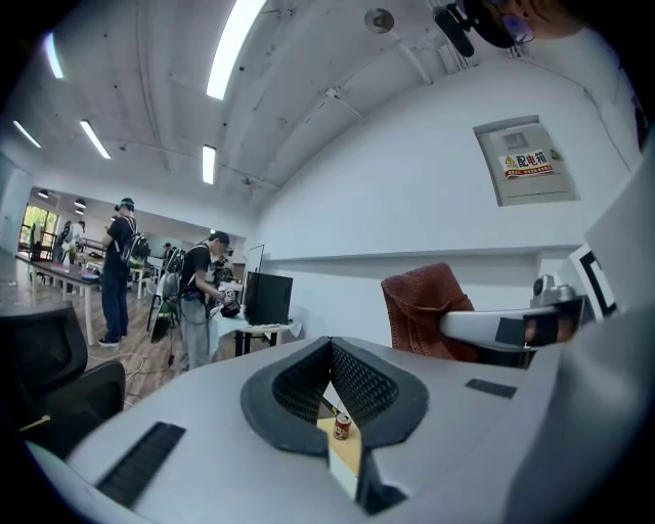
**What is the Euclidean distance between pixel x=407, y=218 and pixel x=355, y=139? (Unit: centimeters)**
Approximately 129.6cm.

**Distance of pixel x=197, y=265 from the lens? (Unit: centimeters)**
Approximately 119.3cm.

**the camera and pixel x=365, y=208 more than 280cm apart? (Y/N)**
N.

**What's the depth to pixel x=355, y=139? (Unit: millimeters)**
Approximately 1496mm.

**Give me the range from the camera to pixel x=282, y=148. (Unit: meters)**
Approximately 2.175m.

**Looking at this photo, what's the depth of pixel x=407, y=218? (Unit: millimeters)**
Approximately 896mm.

